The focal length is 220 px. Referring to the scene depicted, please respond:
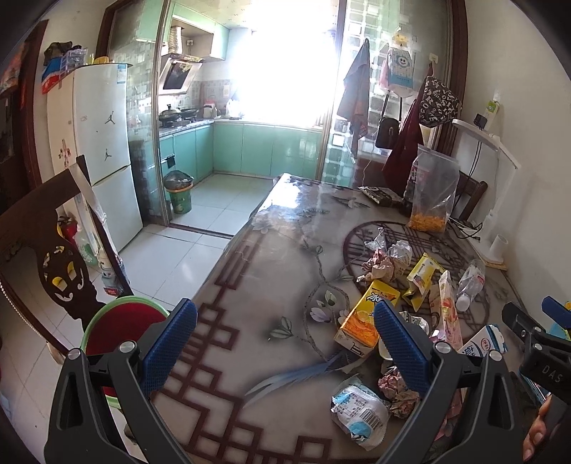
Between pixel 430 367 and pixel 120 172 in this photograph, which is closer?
pixel 430 367

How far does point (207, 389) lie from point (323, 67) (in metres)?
3.249

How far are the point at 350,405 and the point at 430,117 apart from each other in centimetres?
119.3

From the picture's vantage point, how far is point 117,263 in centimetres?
55.5

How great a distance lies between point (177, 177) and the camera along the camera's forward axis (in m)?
1.851

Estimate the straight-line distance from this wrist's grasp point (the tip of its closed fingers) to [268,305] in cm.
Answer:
22.7

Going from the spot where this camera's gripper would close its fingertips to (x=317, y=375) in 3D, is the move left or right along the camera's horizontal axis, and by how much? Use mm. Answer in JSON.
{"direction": "right", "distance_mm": 42}

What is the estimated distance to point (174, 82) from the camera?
1869 millimetres

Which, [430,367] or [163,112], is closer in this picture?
[430,367]

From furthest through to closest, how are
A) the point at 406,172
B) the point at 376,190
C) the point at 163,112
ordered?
the point at 163,112, the point at 406,172, the point at 376,190

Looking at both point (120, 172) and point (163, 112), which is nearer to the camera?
point (120, 172)

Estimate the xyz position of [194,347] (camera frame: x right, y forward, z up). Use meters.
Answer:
(-0.129, 0.264, -0.150)

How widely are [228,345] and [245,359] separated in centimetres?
3.2

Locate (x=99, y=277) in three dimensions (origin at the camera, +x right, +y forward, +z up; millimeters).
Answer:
(-1357, 1153, -269)

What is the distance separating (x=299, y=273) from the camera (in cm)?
41.3

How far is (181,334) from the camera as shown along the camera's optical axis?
0.089m

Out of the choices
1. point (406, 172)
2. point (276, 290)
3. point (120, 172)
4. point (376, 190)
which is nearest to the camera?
point (276, 290)

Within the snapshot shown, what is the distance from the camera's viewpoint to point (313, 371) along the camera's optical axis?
257 millimetres

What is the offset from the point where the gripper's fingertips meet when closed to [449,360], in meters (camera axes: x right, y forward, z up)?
(0.059, -0.077, -0.009)

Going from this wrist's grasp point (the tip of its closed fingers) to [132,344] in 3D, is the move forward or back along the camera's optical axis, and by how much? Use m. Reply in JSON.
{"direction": "back", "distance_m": 0.067}

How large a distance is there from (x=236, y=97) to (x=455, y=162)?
3099 millimetres

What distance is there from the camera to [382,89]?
2.989 feet

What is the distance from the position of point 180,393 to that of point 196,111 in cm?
288.2

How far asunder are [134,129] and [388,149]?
188.1 centimetres

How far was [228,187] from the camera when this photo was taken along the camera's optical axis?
2.515 meters

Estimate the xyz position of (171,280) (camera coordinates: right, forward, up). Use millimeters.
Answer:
(-762, 1299, -264)

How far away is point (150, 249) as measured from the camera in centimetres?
150.4
